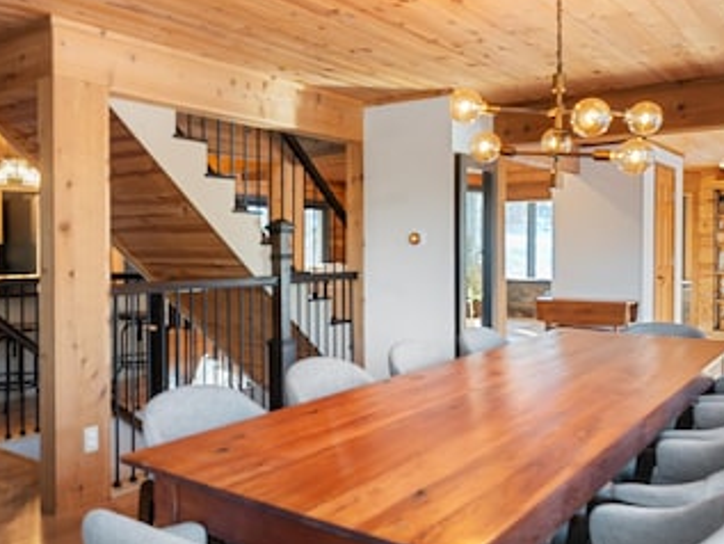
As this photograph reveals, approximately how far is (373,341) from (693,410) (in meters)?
2.45

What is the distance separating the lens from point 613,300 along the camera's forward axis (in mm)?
7189

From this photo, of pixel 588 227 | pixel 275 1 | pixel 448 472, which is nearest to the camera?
pixel 448 472

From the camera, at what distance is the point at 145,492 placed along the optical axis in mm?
2124

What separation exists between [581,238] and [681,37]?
12.9 ft

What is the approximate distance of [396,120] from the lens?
201 inches

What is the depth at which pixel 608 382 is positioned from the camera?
2922mm

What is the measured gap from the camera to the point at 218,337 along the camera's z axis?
6.03 meters

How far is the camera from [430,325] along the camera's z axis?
5.02 meters

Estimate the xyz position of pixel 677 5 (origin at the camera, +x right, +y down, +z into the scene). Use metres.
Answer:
(1.38, -1.17, 3.16)

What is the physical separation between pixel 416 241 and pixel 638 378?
7.35 feet

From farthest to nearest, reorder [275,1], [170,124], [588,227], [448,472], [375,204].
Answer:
[588,227], [375,204], [170,124], [275,1], [448,472]

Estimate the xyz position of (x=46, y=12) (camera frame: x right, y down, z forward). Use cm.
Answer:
(-143, -117, 308)

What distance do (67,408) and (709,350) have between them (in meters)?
3.16

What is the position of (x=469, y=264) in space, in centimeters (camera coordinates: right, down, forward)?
(77, -7, 526)

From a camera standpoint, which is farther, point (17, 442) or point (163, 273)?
point (163, 273)

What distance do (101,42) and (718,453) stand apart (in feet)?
10.1

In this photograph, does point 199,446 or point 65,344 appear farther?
point 65,344

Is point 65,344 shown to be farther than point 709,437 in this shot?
Yes

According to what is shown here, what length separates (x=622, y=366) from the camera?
328cm

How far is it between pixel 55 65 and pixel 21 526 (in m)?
2.14

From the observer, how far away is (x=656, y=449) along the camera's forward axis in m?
2.49

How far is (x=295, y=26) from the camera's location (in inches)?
132
